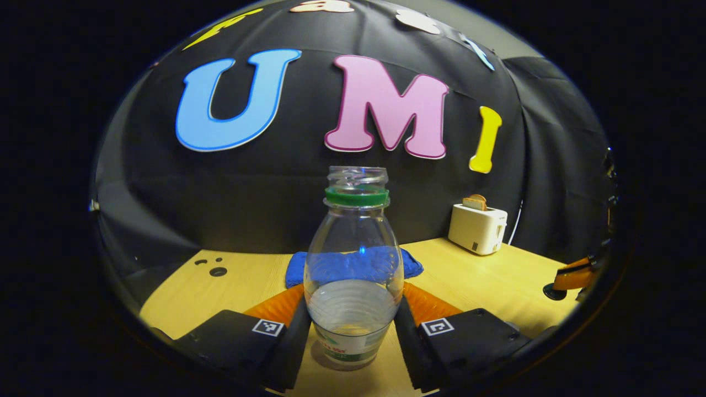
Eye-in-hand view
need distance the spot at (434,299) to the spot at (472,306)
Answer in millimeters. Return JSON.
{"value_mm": 271}
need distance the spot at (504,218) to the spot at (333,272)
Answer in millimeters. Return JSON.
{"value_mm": 595}
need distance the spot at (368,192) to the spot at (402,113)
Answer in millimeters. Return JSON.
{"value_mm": 387}
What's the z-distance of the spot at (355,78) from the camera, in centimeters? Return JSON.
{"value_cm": 30.9}
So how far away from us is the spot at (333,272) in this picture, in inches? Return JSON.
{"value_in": 3.3}
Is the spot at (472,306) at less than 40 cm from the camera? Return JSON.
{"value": true}
